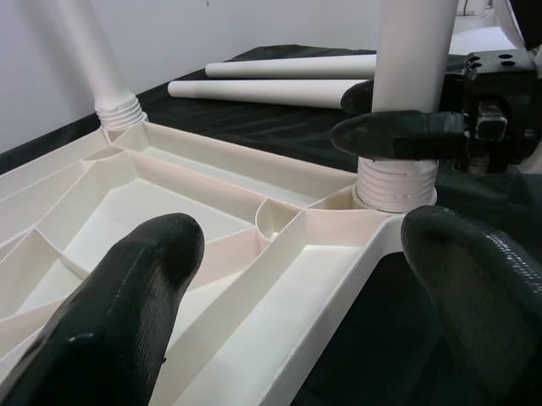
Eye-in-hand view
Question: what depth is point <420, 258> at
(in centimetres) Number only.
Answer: 9.2

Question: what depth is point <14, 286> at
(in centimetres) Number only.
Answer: 23.6

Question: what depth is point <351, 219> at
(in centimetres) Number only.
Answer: 22.7

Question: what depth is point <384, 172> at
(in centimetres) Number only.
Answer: 21.2

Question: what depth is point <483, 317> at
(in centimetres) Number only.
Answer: 6.9

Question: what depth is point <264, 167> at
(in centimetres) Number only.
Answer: 31.0

